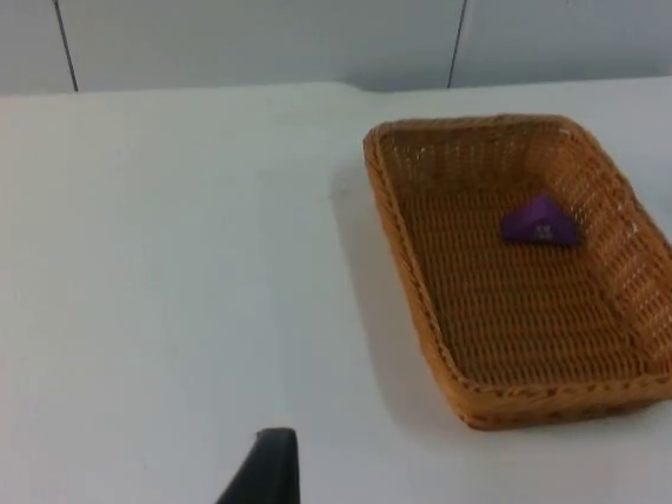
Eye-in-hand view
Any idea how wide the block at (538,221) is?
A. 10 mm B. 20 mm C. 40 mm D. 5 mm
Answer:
C
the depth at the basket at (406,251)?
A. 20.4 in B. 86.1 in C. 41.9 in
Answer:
A
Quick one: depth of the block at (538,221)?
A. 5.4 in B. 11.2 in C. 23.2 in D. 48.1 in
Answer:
C
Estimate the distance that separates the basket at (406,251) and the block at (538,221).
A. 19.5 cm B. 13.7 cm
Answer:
B
